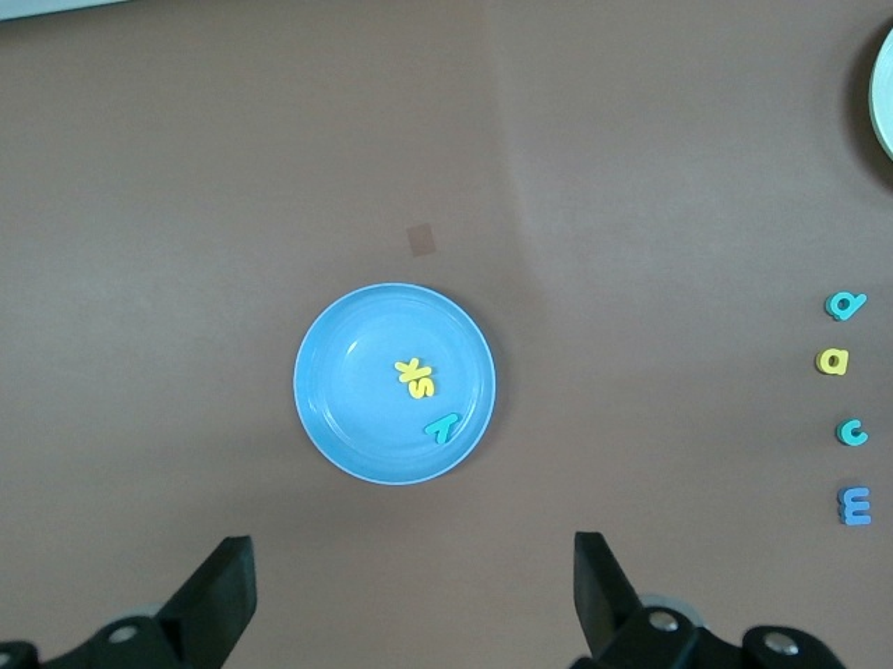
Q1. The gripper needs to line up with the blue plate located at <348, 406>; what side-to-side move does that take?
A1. left by 0.095 m

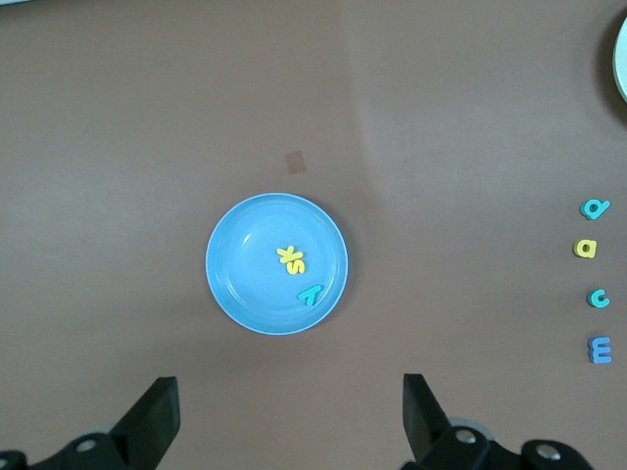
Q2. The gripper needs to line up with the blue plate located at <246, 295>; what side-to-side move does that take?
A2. left by 0.092 m

